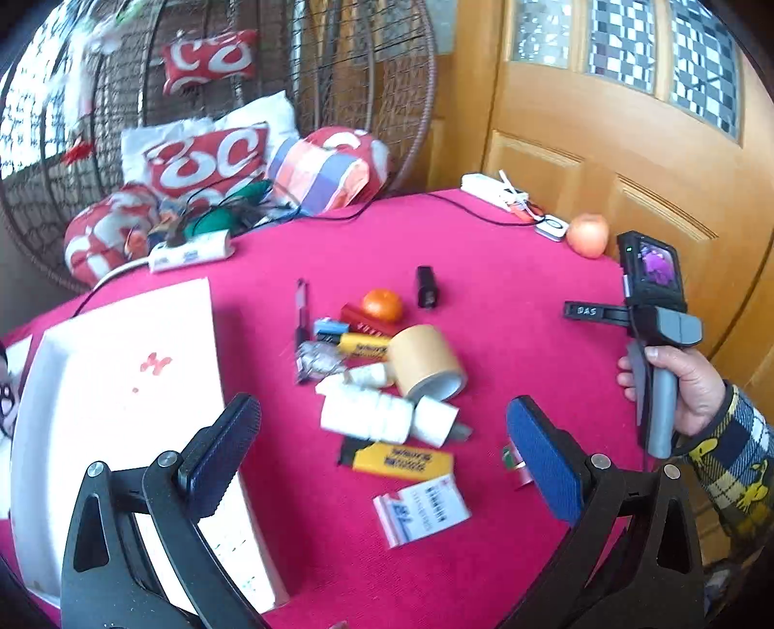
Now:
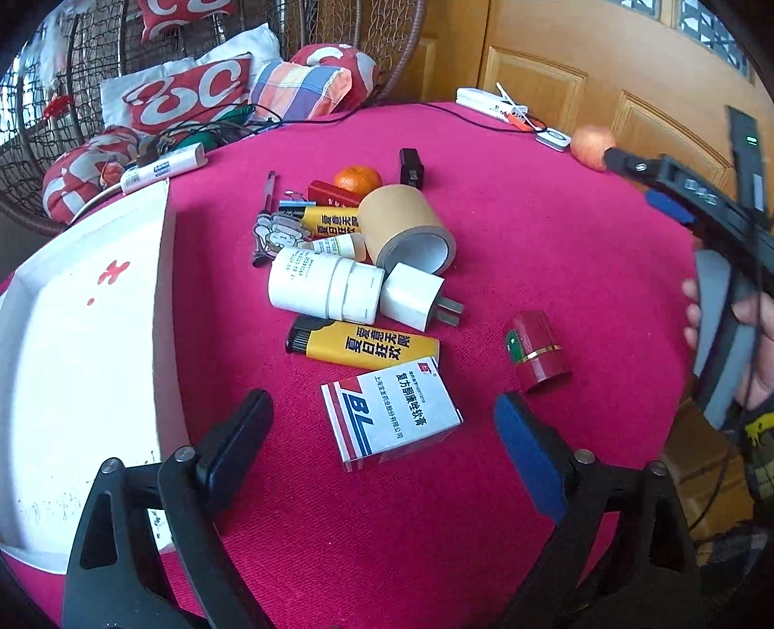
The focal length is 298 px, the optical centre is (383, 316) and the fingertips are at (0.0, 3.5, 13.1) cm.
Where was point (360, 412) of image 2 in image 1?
[401, 515]
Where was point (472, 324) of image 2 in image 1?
[477, 439]
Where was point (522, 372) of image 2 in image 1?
[513, 476]
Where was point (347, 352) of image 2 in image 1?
[385, 467]
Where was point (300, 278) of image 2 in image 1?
[348, 412]
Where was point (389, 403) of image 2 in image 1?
[421, 508]
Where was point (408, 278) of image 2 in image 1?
[431, 412]
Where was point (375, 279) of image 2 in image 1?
[407, 413]
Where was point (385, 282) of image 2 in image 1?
[414, 414]
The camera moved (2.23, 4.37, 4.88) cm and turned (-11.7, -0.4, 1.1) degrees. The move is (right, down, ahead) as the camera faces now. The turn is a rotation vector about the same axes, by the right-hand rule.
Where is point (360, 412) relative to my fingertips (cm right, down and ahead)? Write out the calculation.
Same point in image 1: (401, 515)
Lens distortion: too large to triangulate
Depth ≈ 11.5 cm
Right of the camera = (x - centre x) × depth / focal length = (360 - 383) × 11.5 / 298 = -0.9 cm
Down from the camera = (y - centre y) × depth / focal length = (412 - 316) × 11.5 / 298 = 3.7 cm
Offset = (right, down, depth) - fingertips = (-0.9, 3.7, 11.5) - (0.0, 3.5, 13.1) = (-0.9, 0.2, -1.6) cm
Between the fingers? yes
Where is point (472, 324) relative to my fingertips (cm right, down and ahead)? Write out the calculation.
Same point in image 1: (477, 439)
Lens distortion: too large to triangulate
Depth ≈ 17.3 cm
Right of the camera ≈ 5.4 cm
Down from the camera ≈ 0.5 cm
Offset = (right, down, depth) - fingertips = (5.4, 0.5, 17.3) - (0.0, 3.5, 13.1) = (5.4, -3.0, 4.2) cm
Between the fingers? no
